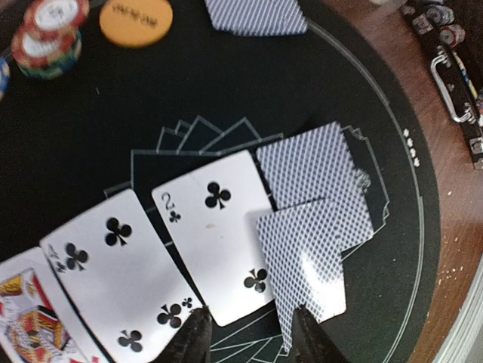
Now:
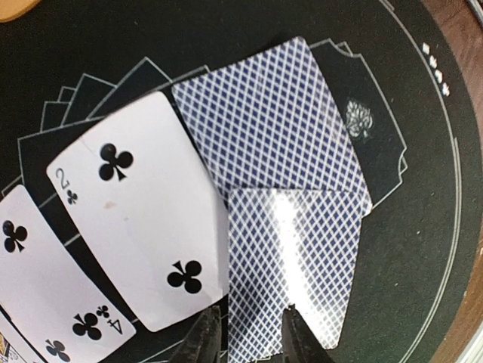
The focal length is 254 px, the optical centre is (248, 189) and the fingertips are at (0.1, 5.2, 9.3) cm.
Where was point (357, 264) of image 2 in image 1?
[356, 276]
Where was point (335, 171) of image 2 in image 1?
[351, 210]
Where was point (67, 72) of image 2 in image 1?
[185, 110]
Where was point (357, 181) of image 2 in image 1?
[364, 217]
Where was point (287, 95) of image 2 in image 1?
[324, 160]
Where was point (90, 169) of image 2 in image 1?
[198, 198]
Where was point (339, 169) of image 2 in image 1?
[353, 209]
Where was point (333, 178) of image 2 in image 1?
[349, 214]
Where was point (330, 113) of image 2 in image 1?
[350, 173]
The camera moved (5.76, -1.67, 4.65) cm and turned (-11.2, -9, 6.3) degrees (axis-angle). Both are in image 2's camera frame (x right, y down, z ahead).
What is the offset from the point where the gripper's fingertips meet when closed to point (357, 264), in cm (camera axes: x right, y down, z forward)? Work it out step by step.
Match in image 1: (356, 276)
Lens distortion: too large to triangulate
Estimated depth ≈ 12.0 cm
Right of the camera ≈ 5.6 cm
Down from the camera ≈ 3.9 cm
Offset = (right, down, depth) − fingertips = (5.6, 3.9, 12.0) − (0.1, 5.2, 9.3) = (5.5, -1.3, 2.7) cm
Between the fingers? no
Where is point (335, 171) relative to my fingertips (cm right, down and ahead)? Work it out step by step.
Match in image 1: (351, 210)
Lens distortion: too large to triangulate
Estimated depth ≈ 10.4 cm
Right of the camera ≈ 3.7 cm
Down from the camera ≈ -0.8 cm
Offset = (right, down, depth) − fingertips = (3.7, -0.8, 10.4) − (0.1, 5.2, 9.3) = (3.6, -6.0, 1.1) cm
Between the fingers? no
